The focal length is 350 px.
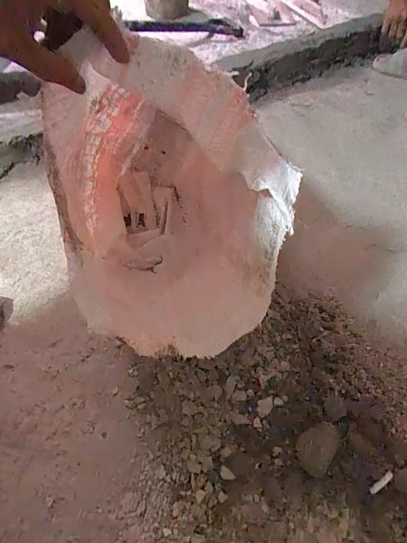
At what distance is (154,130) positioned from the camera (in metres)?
0.692

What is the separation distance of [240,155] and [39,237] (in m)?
0.468

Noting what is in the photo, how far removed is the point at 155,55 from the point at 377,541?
1.887 ft

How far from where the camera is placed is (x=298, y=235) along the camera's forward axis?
2.523 feet

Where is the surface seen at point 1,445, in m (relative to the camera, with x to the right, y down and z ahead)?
(-0.279, 0.240, 0.486)

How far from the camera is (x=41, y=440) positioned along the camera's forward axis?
1.613 feet

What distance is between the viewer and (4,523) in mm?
438

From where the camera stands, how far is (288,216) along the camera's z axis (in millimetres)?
404

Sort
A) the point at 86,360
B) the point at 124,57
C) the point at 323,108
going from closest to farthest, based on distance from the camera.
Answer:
the point at 124,57 → the point at 86,360 → the point at 323,108

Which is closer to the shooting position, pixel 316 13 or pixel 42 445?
pixel 42 445

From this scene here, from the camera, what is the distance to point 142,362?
54.0 centimetres

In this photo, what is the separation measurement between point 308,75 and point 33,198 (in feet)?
2.716

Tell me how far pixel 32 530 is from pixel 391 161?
3.330ft

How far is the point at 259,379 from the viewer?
51.2cm

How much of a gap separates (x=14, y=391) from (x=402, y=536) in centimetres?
54.6

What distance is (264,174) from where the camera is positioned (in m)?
0.428

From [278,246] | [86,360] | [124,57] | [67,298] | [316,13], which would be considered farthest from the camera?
[316,13]

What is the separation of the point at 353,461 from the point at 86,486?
34.4 cm

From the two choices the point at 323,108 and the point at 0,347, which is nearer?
the point at 0,347

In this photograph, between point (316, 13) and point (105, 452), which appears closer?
point (105, 452)

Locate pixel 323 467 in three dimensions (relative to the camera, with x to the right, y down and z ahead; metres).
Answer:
(0.153, 0.249, 0.458)

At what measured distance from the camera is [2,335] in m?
0.570

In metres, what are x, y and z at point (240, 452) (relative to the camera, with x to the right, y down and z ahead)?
(0.047, 0.232, 0.459)
